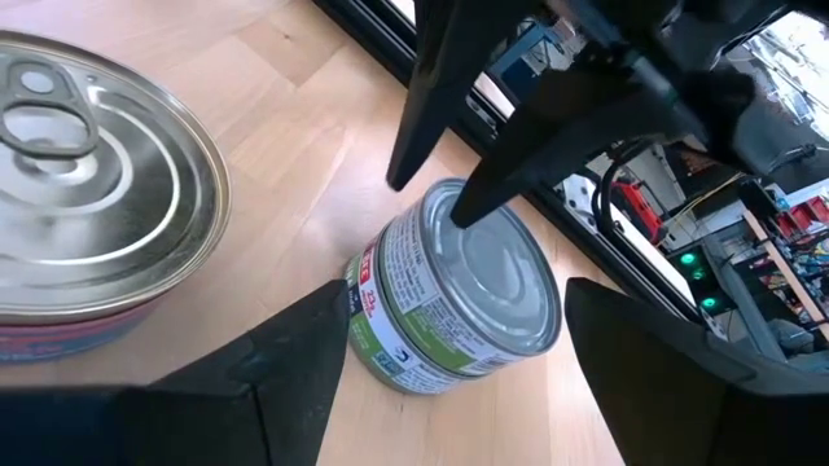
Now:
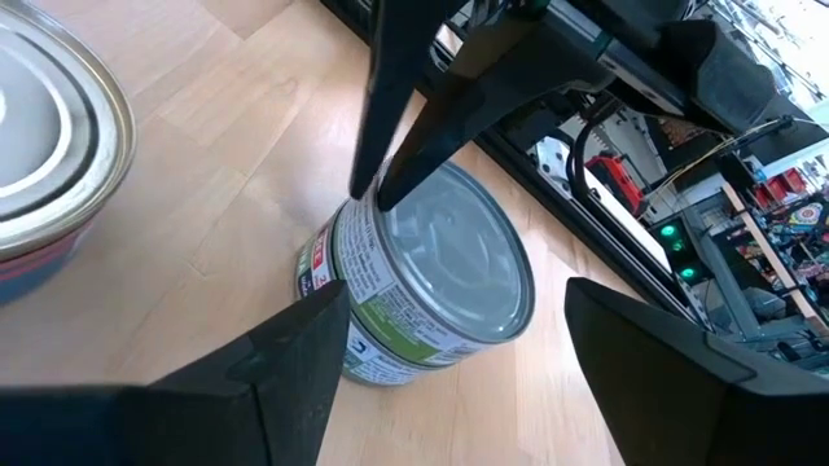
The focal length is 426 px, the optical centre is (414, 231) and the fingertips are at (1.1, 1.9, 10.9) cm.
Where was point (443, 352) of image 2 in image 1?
[478, 362]
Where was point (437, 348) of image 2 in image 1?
[472, 358]
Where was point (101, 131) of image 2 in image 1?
[202, 189]
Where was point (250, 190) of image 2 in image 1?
[307, 231]
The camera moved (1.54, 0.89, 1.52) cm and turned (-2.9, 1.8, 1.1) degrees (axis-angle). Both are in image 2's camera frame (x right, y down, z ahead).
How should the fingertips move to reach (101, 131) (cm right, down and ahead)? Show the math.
In image 1: (202, 189)
Lens distortion: small
Without the rotation = (202, 189) rotated by (2.9, -1.8, -1.1) degrees = (183, 171)
Disparity in x = 183 - 101 = 82 px
Pixels from centre = 183 - 414 = -231 px
Depth = (focal length * move right - pixels from centre * move ahead) / disparity = (426 * 1.54 - (-231) * 1.52) / 82 = (656.04 - (-351.12)) / 82 = 1007.16 / 82 = 12.3 cm
Right of the camera ~ -9.2 cm
Down from the camera ~ -2.9 cm
From the fingertips = (right, down, depth) - fingertips = (-9.2, -2.9, 12.3) - (1.1, 1.9, 10.9) = (-10.3, -4.8, 1.4) cm
Between the fingers? no
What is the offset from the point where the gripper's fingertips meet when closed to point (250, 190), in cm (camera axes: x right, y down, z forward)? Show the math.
In image 1: (307, 231)
Lens distortion: small
Without the rotation = (307, 231) rotated by (2.9, -1.8, -1.1) degrees = (292, 212)
Disparity in x = 292 - 250 = 42 px
Pixels from centre = 292 - 414 = -122 px
Depth = (focal length * move right - pixels from centre * move ahead) / disparity = (426 * 1.54 - (-122) * 1.52) / 42 = (656.04 - (-185.44)) / 42 = 841.48 / 42 = 20.0 cm
Right of the camera = (x - centre x) * depth / focal length = (250 - 414) * 20.0 / 426 = -7.7 cm
Down from the camera = (y - centre y) * depth / focal length = (190 - 231) * 20.0 / 426 = -1.9 cm
From the fingertips = (right, down, depth) - fingertips = (-7.7, -1.9, 20.0) - (1.1, 1.9, 10.9) = (-8.8, -3.8, 9.1) cm
Between the fingers? no
